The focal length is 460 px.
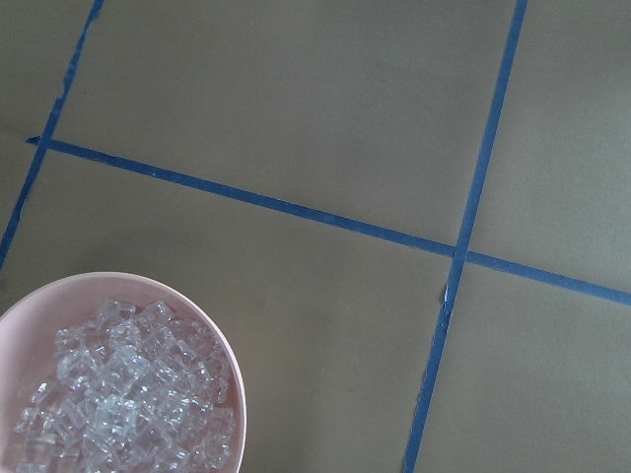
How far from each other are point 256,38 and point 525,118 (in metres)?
0.27

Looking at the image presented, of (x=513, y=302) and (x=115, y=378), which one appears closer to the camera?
(x=115, y=378)

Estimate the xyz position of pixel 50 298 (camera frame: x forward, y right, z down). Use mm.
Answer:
(331, -193, 46)

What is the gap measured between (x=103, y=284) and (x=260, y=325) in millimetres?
135

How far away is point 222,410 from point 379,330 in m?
0.14

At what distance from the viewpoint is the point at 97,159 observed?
43.1cm

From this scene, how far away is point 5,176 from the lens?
43.2 centimetres

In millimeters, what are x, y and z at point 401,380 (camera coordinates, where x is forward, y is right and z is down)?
(392, 73, 126)

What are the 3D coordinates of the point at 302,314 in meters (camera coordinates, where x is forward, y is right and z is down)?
(0.403, -0.013, 0.071)

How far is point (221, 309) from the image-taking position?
406 millimetres

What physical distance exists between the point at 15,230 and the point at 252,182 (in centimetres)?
22.6

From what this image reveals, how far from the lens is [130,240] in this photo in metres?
0.42

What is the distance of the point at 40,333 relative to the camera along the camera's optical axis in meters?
0.36

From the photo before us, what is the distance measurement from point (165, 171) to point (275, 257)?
13.2 cm

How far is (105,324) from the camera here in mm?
366

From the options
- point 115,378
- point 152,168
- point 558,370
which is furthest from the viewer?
point 152,168

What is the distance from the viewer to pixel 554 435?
15.01 inches

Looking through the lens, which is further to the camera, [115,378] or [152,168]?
[152,168]

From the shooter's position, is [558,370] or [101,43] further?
[101,43]

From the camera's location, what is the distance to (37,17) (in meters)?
0.46

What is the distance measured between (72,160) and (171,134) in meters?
0.10

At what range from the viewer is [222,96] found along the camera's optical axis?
0.44m

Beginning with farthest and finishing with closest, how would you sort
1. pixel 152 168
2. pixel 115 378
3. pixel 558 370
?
pixel 152 168, pixel 558 370, pixel 115 378
